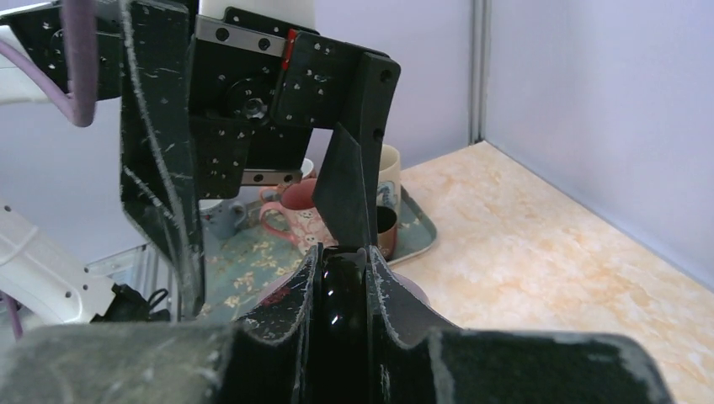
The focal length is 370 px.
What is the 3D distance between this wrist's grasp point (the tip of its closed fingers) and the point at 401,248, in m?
0.490

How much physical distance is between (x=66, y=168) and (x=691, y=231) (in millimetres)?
988

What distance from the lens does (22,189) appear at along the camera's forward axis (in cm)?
62.5

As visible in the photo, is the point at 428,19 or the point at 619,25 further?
the point at 428,19

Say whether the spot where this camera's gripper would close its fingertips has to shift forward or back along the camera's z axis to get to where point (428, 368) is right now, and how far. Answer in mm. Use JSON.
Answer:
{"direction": "back", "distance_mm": 116}

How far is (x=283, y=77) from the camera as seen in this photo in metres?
0.188

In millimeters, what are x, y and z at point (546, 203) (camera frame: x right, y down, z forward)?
(345, -2, 662)

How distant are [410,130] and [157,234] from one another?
0.730 meters

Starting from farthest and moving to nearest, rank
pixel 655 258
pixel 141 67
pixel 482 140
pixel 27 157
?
pixel 482 140
pixel 27 157
pixel 655 258
pixel 141 67

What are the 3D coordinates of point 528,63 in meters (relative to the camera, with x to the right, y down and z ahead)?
(0.320, -0.264, 0.676)

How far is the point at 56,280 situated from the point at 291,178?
33.3 centimetres

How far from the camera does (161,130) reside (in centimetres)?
14.2

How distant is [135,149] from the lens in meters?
0.160

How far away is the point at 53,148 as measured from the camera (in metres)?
0.608

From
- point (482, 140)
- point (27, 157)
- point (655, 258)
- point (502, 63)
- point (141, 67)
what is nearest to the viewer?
point (141, 67)

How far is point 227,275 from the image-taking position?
25.51 inches

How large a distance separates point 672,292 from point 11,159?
102.3cm

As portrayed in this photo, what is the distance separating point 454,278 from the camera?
568mm

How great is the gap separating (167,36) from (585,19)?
24.28 inches

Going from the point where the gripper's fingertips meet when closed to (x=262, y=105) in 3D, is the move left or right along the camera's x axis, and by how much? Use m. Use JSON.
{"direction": "left", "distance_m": 0.048}

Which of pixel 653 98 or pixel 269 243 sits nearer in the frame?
pixel 653 98

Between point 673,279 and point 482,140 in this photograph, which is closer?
point 673,279

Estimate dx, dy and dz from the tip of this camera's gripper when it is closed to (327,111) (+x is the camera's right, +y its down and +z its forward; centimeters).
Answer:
(-1.3, -7.4, 5.9)

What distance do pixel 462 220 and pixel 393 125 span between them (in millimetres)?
280

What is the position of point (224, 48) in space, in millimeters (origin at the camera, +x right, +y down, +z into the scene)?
(-64, -76, 175)

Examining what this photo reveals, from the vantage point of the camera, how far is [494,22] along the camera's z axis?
72.0 centimetres

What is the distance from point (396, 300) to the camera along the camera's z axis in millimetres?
90
